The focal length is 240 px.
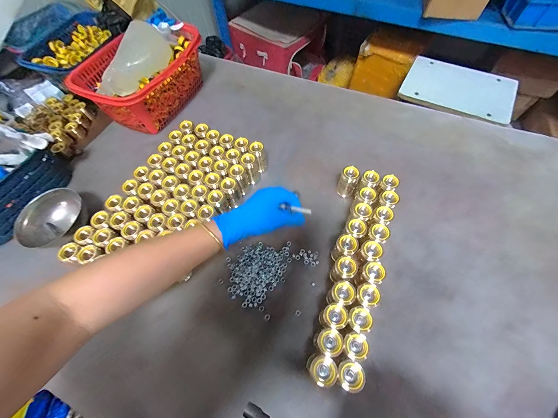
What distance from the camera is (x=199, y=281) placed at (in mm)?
392

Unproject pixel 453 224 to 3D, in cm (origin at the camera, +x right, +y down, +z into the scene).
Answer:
(30.7, 2.8, 41.2)

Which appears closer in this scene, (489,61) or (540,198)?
(540,198)

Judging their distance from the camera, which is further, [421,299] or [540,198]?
[540,198]

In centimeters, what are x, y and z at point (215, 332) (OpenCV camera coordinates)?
(-9.6, 18.7, 35.6)

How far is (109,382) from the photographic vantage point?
0.330 meters

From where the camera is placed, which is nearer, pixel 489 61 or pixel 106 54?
pixel 106 54

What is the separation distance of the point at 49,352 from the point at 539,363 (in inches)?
22.47

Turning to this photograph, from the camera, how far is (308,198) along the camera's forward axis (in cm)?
46.2

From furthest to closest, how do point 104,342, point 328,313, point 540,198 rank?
1. point 540,198
2. point 104,342
3. point 328,313

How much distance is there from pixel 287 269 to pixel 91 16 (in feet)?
2.790

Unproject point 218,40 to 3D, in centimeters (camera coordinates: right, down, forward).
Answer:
(-33.4, -94.0, 130.7)

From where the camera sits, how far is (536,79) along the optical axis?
1.046m

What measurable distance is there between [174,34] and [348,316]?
699mm

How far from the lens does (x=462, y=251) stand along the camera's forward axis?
0.393m

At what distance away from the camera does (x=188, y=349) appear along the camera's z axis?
348 millimetres

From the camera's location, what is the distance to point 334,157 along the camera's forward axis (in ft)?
1.637

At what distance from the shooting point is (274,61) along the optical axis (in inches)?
48.59

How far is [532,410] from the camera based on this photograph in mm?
294

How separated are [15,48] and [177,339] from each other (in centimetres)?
84.7

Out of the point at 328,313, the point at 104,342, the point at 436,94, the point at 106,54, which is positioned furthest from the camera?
the point at 436,94

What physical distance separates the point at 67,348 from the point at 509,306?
565mm

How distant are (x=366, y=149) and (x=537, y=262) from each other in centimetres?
33.5
